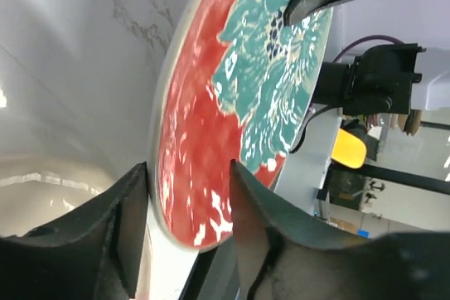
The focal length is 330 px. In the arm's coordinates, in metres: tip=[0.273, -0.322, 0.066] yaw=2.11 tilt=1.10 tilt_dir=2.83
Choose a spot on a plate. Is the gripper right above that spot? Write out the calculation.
Plate: at (237, 81)
Where the gripper would land: (168, 164)
Offset right in the image ≈ 0.074 m
Offset up in the image ≈ 0.033 m
Image right, in the arm's axes = (cos(yaw), sin(yaw)) = (cos(2.11), sin(2.11)) = (-0.513, 0.858)
Image up, in the arm's axes = (-sin(yaw), cos(yaw)) = (-0.858, -0.513)
Move = offset right × image right + offset up × image up = 0.074 × (-0.513, 0.858) + 0.033 × (-0.858, -0.513) = (-0.066, 0.047) m
Target = tip + move = (0.273, -0.322) + (-0.066, 0.047) = (0.207, -0.275) m
Length of the move = √((-0.066)² + 0.047²) = 0.081 m
Lined up (within 0.02 m)? 0.081 ≥ 0.02, so no
